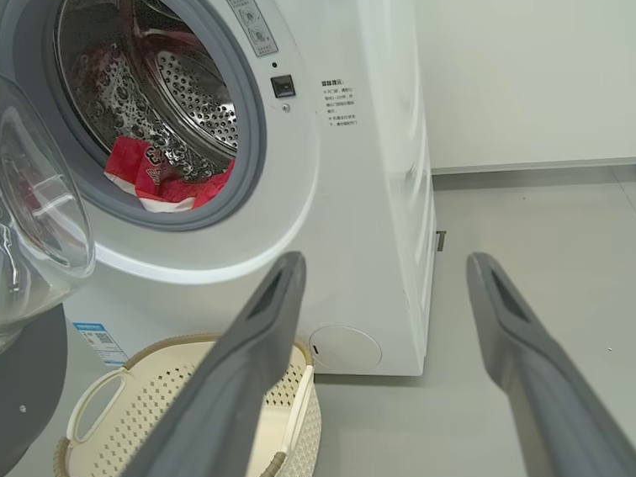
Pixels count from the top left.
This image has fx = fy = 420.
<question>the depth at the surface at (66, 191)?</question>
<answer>Roughly 0.418 metres</answer>
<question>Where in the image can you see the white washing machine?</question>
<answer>(369, 176)</answer>
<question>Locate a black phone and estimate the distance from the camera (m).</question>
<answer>I can't see the black phone here.</answer>
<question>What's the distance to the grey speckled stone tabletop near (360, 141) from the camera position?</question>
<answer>I can't find the grey speckled stone tabletop in this picture.</answer>
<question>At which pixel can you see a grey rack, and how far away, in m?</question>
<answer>No grey rack in view, so I can't say.</answer>
